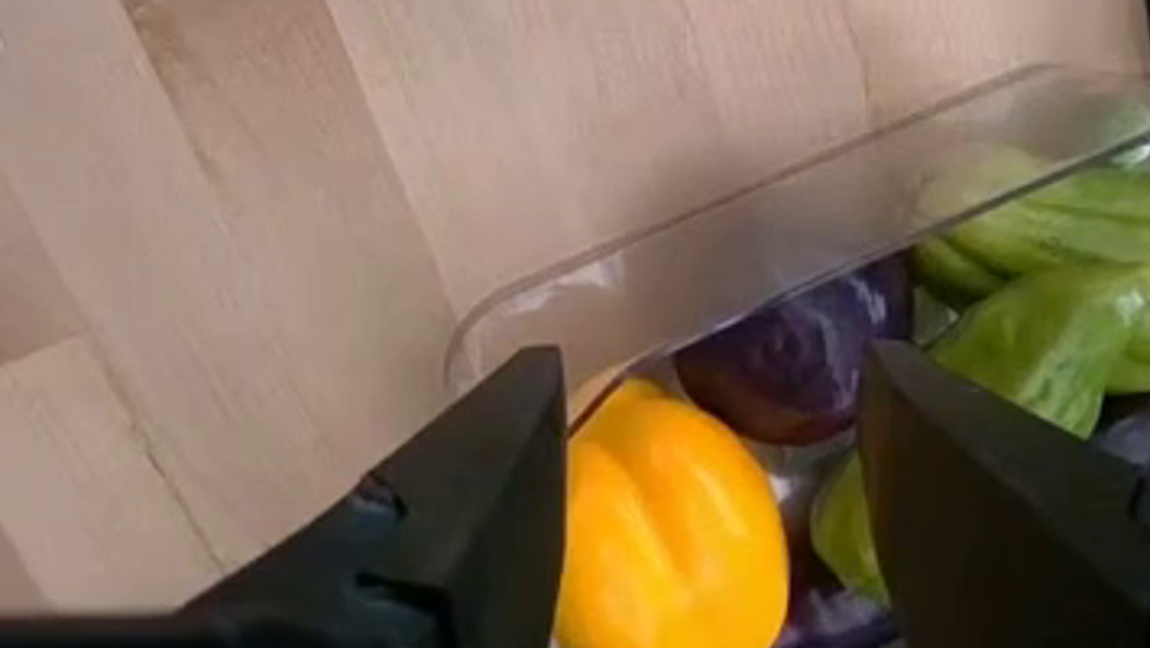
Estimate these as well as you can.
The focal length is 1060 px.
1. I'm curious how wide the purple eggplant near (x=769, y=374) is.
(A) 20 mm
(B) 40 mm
(B) 40 mm
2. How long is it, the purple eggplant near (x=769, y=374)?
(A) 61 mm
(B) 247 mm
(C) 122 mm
(A) 61 mm
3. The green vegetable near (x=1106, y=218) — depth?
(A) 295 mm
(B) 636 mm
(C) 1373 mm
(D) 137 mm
(A) 295 mm
